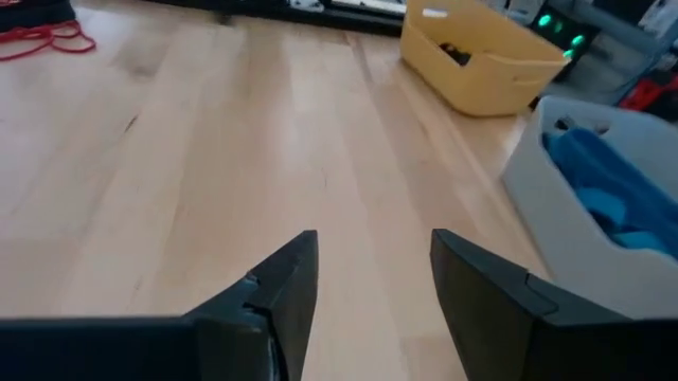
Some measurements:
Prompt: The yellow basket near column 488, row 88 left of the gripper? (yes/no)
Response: no

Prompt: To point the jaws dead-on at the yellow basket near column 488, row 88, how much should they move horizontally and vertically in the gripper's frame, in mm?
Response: right: 159 millimeters, up: 28 millimeters

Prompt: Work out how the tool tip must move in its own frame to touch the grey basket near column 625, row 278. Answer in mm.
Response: right: 164 millimeters, down: 68 millimeters, forward: 82 millimeters

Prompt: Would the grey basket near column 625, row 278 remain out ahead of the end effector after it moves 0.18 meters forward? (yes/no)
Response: no

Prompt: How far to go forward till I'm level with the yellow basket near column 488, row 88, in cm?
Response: 31.3 centimeters

